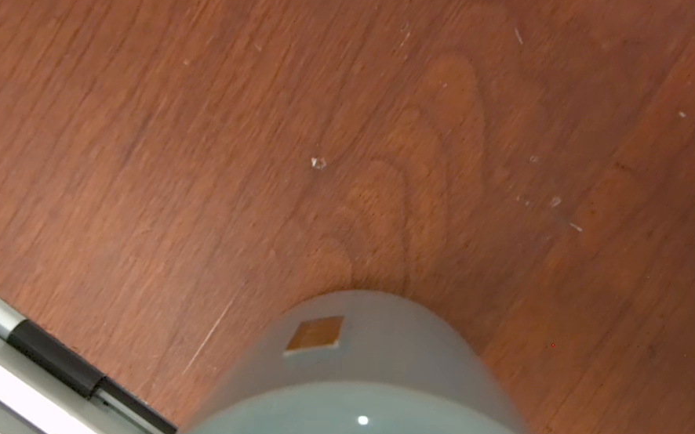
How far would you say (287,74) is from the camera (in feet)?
0.531

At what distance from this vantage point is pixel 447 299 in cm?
16.1

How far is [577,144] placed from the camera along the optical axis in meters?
0.161

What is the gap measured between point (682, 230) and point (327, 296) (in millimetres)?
111

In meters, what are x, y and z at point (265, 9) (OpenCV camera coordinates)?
(-0.024, -0.056, 0.162)

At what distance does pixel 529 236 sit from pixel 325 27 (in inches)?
3.32

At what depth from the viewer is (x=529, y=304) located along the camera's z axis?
160 mm

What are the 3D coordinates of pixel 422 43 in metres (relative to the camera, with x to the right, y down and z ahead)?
(0.022, -0.047, 0.162)

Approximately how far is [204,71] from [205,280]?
5.8cm

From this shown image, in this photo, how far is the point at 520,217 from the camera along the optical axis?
0.528ft

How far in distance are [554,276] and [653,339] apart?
37 millimetres

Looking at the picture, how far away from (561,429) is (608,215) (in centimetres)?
6.4

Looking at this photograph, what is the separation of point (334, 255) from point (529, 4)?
0.296ft

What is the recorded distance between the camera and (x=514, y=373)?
0.526 ft

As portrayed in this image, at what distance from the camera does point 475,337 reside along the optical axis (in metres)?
0.160

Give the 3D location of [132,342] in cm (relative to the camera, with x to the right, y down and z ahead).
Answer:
(-6.6, 3.7, 16.1)

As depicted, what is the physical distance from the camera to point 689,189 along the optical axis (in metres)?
0.161

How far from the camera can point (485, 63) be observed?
16.1 cm
